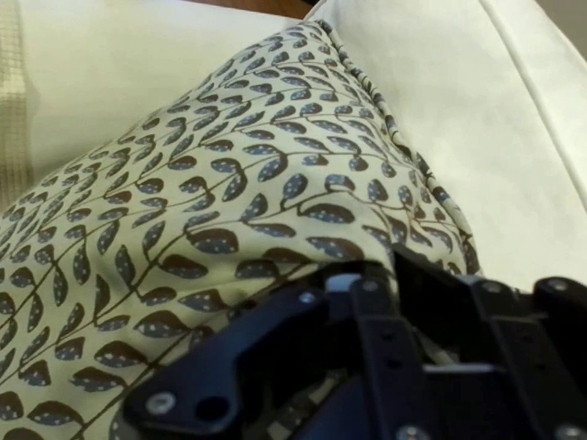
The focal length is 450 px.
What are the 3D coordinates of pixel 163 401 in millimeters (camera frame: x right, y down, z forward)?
(-24, 34, 85)

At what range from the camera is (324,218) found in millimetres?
153

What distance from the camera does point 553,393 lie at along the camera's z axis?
7.7 cm

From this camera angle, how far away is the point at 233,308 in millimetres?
149

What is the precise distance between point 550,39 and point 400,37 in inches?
4.88

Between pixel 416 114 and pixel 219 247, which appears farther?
pixel 416 114

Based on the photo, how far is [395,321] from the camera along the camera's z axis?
0.103 meters

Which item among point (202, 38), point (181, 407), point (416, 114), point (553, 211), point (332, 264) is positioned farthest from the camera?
point (202, 38)

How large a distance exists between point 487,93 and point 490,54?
0.035 meters

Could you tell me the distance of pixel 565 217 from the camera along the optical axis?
31.8 cm

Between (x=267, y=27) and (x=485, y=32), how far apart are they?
0.293 m

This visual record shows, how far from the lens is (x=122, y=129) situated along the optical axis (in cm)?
48.3

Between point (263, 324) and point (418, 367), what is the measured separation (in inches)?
1.53

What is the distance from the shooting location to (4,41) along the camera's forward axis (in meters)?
0.401

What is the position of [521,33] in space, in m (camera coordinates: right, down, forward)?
(0.186, -0.152, 0.365)

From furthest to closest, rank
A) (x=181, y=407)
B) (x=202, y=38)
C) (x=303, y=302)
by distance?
(x=202, y=38)
(x=303, y=302)
(x=181, y=407)

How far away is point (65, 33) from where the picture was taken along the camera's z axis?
1.413ft

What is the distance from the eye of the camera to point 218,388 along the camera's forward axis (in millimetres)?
89

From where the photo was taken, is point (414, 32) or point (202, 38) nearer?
point (414, 32)

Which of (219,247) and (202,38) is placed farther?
(202,38)

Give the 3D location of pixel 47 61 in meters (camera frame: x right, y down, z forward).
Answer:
(-0.230, -0.149, 0.423)

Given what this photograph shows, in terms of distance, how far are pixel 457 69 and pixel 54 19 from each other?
0.370 meters

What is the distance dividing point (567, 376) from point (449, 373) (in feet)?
0.070
